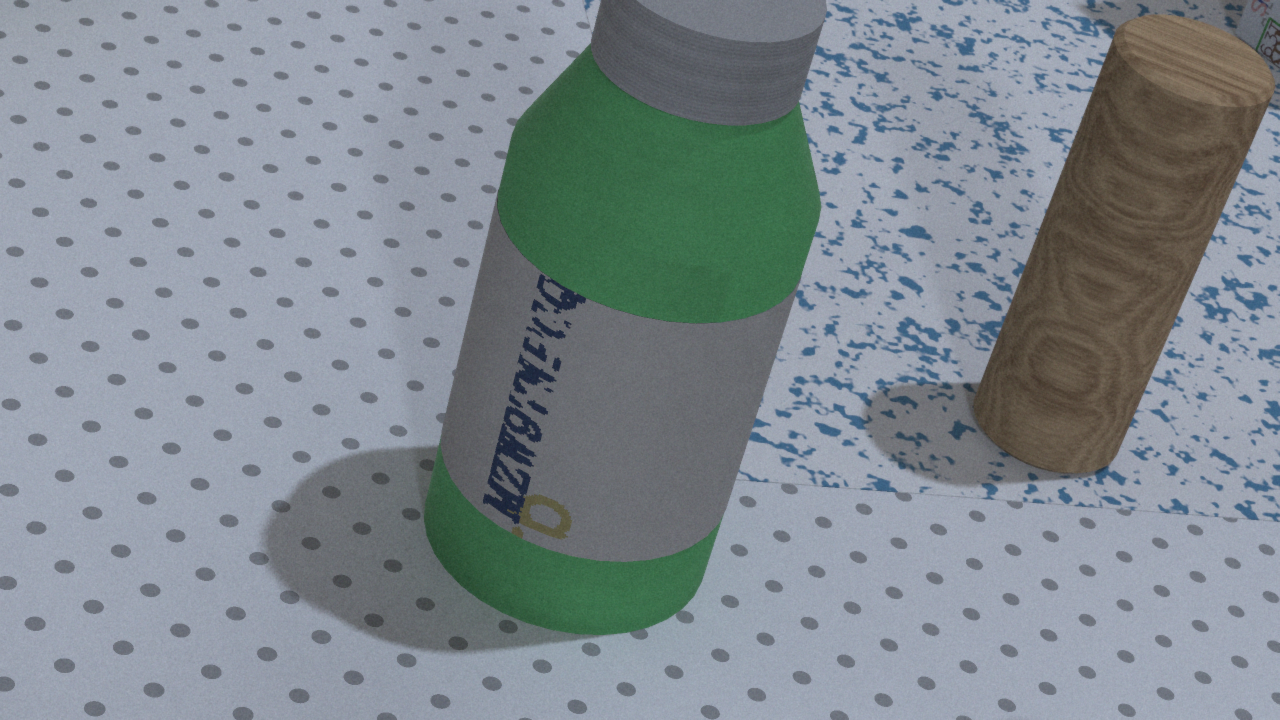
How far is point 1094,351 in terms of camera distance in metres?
0.434

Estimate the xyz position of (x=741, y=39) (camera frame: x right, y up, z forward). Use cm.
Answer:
(1.3, 4.2, 33.9)

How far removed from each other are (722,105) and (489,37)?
0.623ft

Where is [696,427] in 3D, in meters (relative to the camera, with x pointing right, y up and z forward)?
(0.008, -0.010, 0.371)

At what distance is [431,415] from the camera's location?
0.425 metres

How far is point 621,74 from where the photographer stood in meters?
0.347

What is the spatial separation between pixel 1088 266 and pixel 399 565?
124 mm

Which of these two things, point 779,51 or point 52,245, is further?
point 52,245

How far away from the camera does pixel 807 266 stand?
19.12 inches

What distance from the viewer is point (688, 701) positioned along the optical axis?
15.13 inches

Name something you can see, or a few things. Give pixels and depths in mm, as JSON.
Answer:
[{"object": "cylinder", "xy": [1121, 240], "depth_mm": 422}]

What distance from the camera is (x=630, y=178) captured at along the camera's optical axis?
34.9cm

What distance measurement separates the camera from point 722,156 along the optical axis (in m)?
0.349

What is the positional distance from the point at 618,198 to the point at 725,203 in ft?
0.047

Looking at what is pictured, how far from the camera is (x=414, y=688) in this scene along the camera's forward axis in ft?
1.225

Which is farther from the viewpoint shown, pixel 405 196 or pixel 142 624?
pixel 405 196

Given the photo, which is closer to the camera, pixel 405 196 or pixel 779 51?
pixel 779 51

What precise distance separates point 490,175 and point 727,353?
0.437 ft
